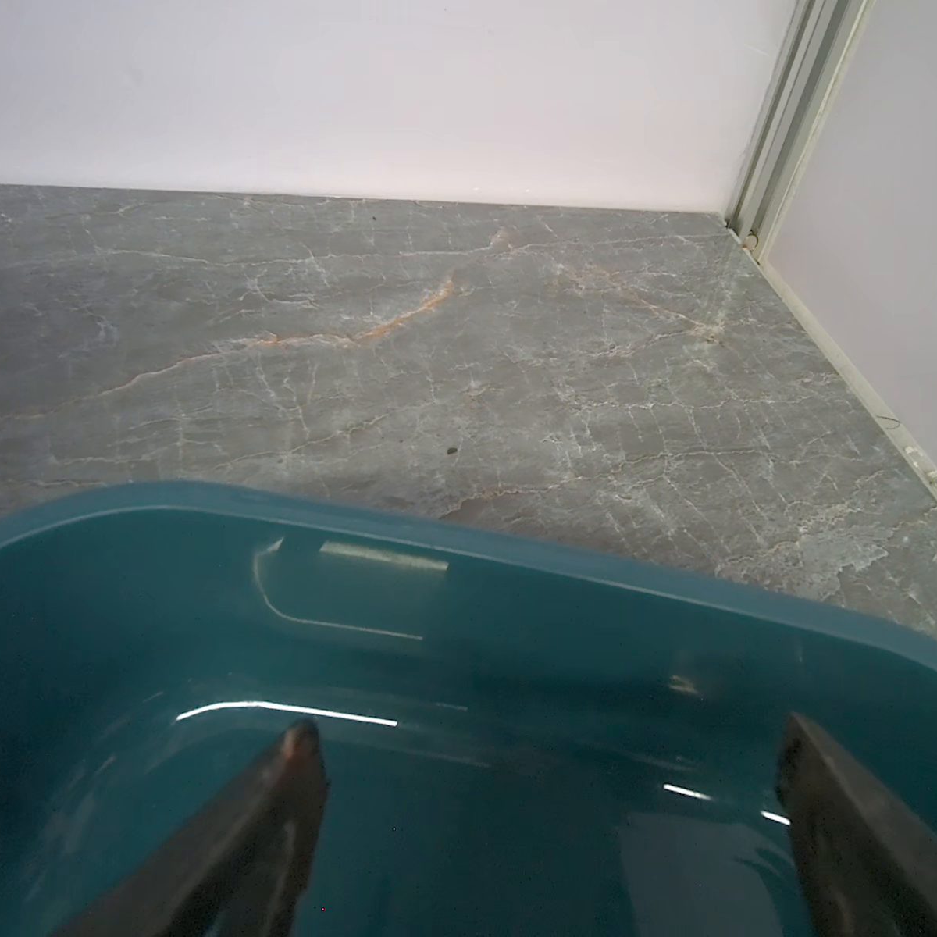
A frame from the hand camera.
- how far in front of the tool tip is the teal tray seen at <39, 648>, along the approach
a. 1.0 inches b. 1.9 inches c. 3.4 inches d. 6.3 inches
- a
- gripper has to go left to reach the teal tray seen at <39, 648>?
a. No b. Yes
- b
